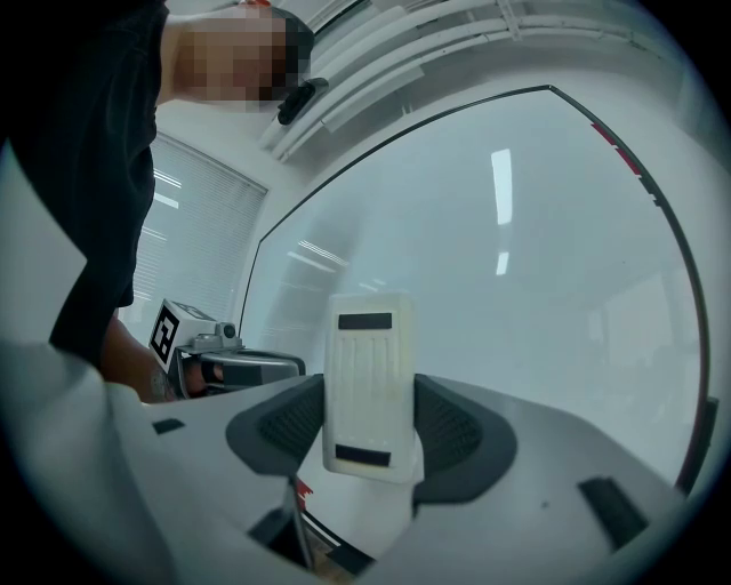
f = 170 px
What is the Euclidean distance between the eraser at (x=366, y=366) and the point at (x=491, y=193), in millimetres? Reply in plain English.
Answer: Just about 253 millimeters.
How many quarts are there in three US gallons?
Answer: There are 12 quarts in three US gallons.
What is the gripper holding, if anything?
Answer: It is holding a pale, off-white rectangular object with a dark strip near each end.
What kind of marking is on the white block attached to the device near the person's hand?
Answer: A black and white square marker
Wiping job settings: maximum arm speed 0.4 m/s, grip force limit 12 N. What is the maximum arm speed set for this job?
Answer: 0.4 m/s
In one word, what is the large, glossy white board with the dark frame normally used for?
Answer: Writing
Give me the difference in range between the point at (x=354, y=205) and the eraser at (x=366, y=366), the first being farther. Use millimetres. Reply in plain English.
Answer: Just about 268 millimeters.
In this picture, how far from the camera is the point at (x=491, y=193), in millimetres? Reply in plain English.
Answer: 180 millimeters from the camera.
